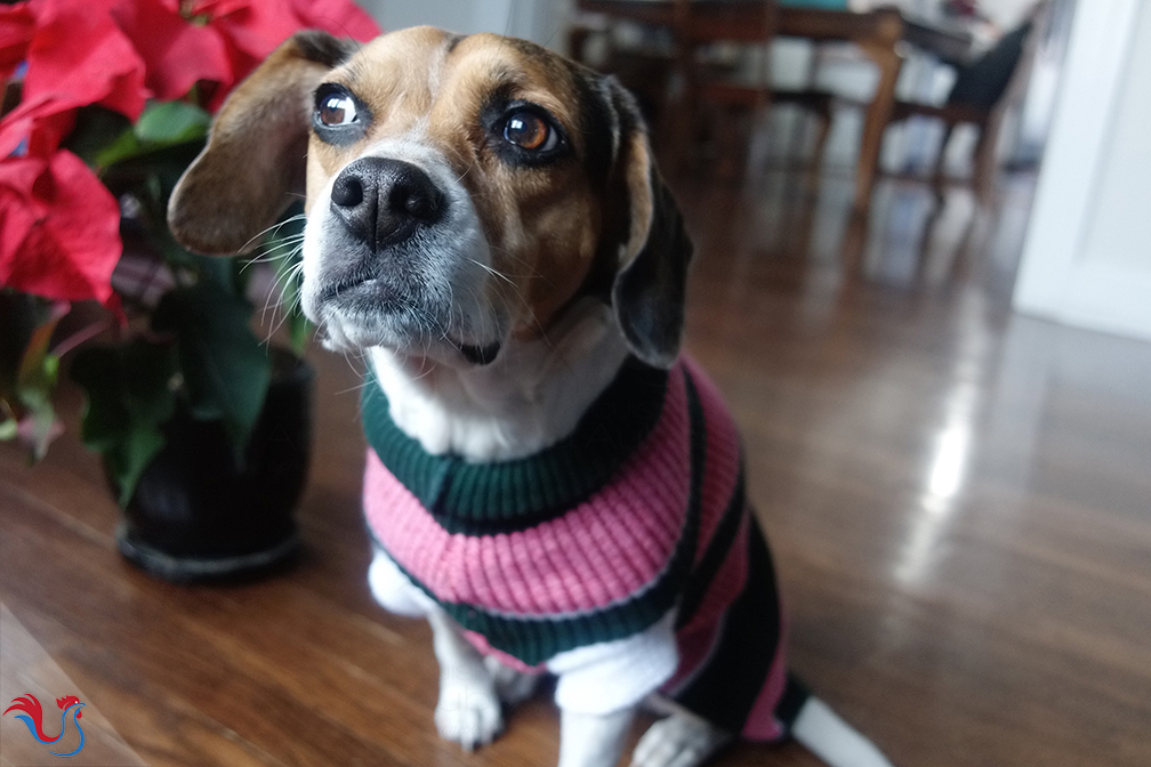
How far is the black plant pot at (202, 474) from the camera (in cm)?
50.3
